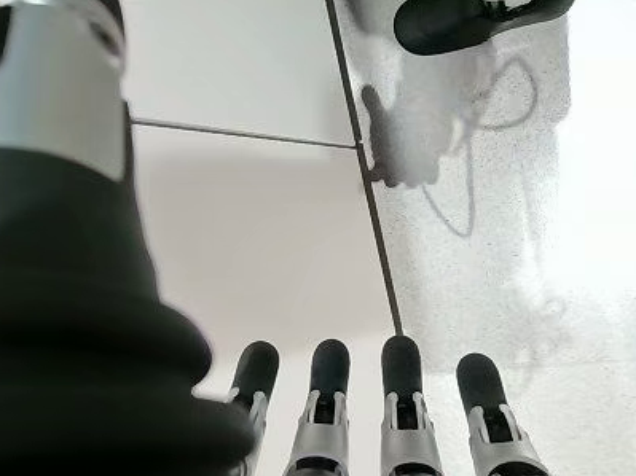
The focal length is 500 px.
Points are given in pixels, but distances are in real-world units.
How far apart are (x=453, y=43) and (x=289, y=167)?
296mm

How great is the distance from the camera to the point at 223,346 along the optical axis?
300 millimetres

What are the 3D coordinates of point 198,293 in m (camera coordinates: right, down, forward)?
(-0.067, 0.032, 0.286)

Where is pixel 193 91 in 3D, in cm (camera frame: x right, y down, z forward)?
(-7.5, -8.9, 31.7)

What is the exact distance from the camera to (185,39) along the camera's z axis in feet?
1.052

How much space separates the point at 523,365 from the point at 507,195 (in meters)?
0.215

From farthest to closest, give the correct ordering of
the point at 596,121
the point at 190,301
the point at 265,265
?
the point at 596,121 > the point at 265,265 > the point at 190,301

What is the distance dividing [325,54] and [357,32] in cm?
12.5

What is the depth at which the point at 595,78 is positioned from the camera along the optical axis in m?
0.544

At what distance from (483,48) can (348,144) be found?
19.9 centimetres

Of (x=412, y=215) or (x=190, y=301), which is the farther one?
(x=412, y=215)

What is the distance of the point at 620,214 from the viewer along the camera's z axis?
0.551m

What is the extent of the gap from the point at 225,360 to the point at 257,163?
0.482ft

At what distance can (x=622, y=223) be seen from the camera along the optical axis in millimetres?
552

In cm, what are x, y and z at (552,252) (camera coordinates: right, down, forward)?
(27.9, 1.7, 58.3)

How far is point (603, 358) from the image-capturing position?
579 millimetres

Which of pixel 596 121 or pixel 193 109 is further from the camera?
pixel 596 121

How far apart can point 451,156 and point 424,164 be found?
1.35 inches

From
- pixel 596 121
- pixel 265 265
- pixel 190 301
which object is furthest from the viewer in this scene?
pixel 596 121

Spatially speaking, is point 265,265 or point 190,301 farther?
point 265,265

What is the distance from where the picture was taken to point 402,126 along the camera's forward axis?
62.9cm

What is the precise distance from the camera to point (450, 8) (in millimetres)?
557

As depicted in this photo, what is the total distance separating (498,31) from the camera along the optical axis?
22.35 inches
